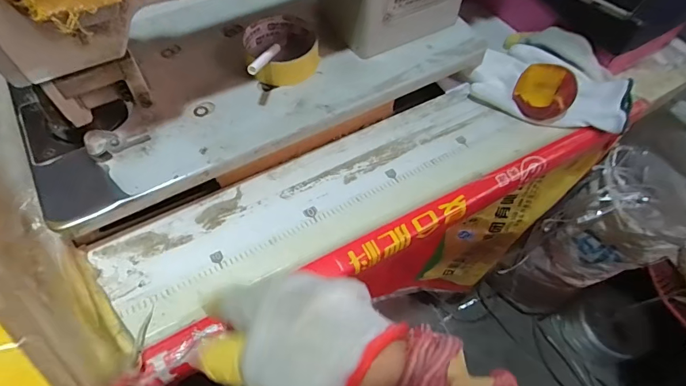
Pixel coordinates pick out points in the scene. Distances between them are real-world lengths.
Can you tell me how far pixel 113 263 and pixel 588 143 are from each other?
1.799ft

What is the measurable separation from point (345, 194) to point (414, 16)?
21.6 centimetres

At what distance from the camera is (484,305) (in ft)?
3.695

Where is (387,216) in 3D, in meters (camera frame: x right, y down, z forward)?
(0.045, 0.025, 0.410)

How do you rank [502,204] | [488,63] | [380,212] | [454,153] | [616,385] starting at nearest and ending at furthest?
[380,212], [454,153], [488,63], [502,204], [616,385]

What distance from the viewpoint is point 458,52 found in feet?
1.545

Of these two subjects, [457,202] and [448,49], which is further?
[448,49]

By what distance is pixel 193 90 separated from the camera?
41.8cm

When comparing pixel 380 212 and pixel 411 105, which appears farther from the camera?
pixel 411 105

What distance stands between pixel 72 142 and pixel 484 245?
2.082ft

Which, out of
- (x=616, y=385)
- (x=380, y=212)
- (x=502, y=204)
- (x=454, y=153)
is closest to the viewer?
(x=380, y=212)

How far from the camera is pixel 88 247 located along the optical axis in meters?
0.376

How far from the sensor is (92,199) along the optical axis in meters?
0.344

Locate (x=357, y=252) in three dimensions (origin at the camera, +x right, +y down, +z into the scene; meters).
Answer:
(0.014, 0.058, 0.386)

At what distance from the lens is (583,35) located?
1.642 feet

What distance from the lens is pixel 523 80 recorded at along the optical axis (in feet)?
1.589

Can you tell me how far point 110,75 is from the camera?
0.334 metres

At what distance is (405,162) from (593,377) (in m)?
0.977

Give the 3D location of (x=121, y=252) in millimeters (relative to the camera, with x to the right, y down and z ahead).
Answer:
(-207, 55, 374)

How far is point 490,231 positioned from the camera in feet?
2.186

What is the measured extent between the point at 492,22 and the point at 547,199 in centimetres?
28.4

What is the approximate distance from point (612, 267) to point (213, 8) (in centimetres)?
76.2
